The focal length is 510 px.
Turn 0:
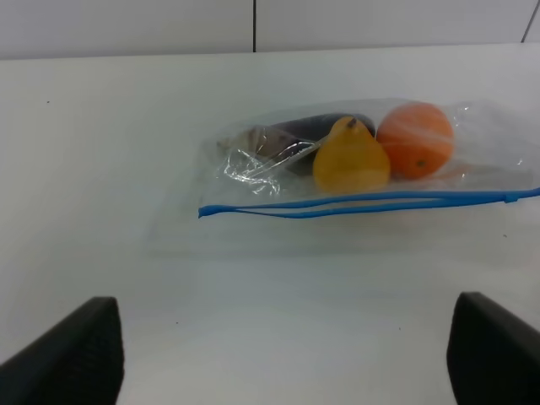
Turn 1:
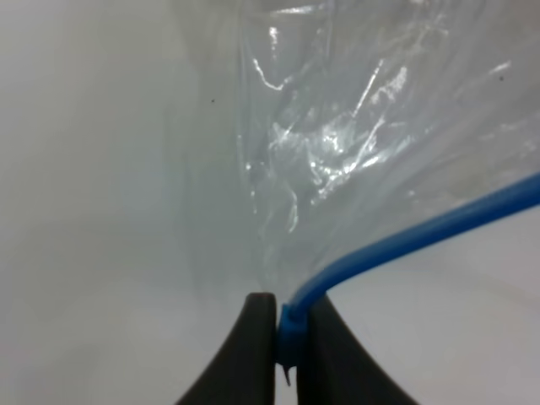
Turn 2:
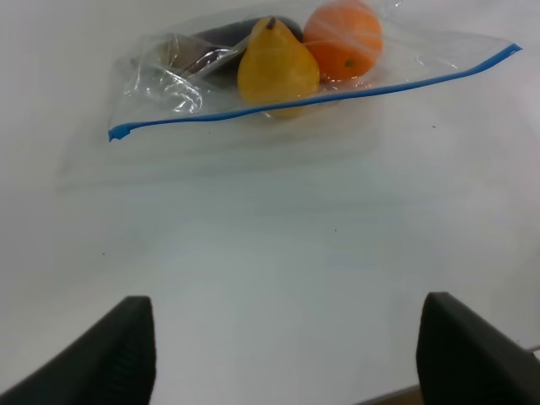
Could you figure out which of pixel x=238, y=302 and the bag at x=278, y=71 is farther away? The bag at x=278, y=71.
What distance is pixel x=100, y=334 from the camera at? 10 cm.
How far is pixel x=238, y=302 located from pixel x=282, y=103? 18 cm.
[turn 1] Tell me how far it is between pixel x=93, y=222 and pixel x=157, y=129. 5 cm.
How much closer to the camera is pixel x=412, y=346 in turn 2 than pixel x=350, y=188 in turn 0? 11 cm.
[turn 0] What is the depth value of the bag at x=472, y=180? 55 cm.
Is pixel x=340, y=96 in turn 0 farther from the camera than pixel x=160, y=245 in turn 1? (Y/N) Y.
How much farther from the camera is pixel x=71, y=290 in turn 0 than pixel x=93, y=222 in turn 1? 23 cm.
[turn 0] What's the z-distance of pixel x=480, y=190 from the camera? 54 cm.
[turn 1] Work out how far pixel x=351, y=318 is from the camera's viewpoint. 17 cm.
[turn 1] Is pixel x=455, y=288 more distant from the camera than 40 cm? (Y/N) N.
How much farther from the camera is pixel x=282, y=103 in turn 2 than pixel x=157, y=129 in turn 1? 25 cm.
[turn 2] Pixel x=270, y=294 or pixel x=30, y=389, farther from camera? Pixel x=270, y=294.
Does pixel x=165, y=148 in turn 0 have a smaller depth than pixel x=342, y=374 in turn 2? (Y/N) N.
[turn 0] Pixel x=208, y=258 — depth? 47 cm.
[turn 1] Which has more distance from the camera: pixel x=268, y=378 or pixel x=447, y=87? Pixel x=447, y=87.
